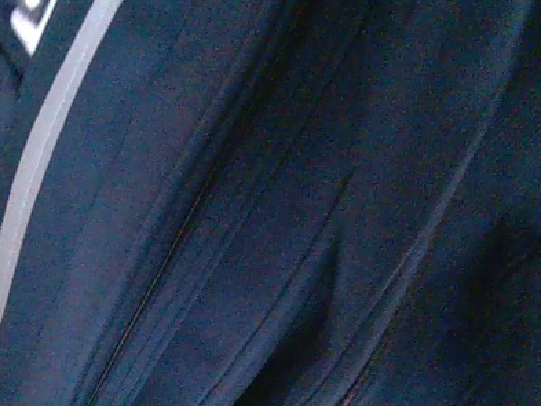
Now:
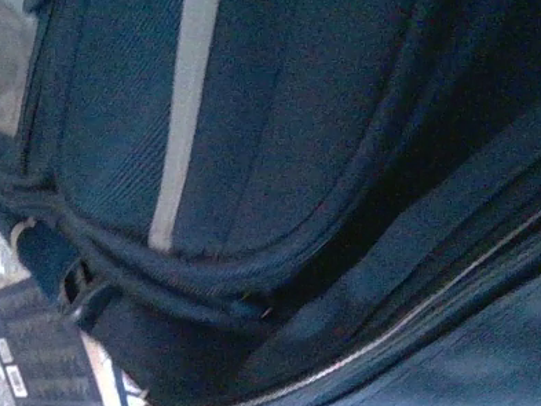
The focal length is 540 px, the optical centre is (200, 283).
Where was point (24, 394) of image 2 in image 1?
out of view
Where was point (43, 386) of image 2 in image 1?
out of view
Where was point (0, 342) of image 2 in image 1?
out of view
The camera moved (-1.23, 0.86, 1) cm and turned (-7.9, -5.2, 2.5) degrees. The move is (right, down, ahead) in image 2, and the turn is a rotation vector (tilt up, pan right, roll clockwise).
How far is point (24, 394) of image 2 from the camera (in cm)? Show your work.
Same point in image 1: out of view, so can't triangulate
Depth by eye ≈ 56.4 cm
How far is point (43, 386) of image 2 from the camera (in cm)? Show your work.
Same point in image 1: out of view, so can't triangulate
Depth by eye ≈ 52.5 cm
